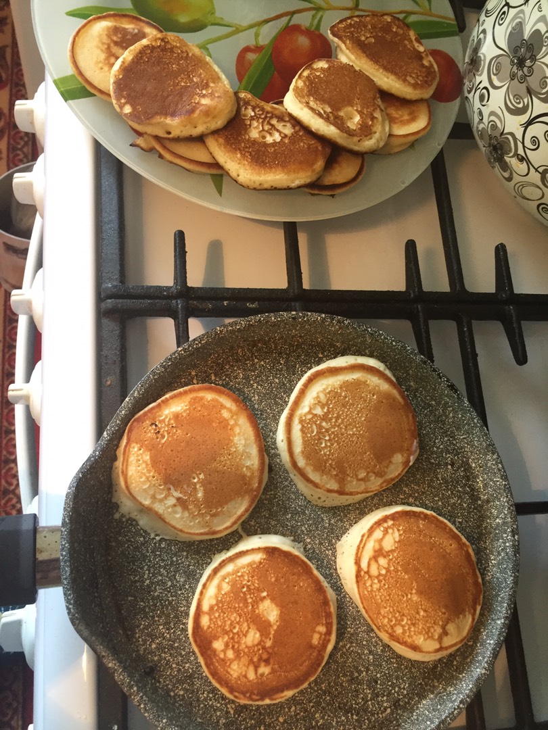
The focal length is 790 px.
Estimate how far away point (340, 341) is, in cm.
48.8
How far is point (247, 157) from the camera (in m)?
0.49
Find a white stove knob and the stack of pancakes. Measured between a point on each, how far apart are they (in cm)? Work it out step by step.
White stove knob: pixel (28, 393), depth ≈ 51.0 cm
Stack of pancakes: pixel (249, 124), depth ≈ 50.1 cm
Difference in the image plane ≈ 22.3 cm
Depth difference = 51.0 - 50.1 = 0.9 cm
Straight-line distance = √(difference in the image plane² + depth difference²) = √(22.3² + 0.9²) = 22.3 cm
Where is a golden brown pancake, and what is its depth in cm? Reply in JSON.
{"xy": [262, 620], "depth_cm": 43.9}
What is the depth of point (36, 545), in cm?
41.0
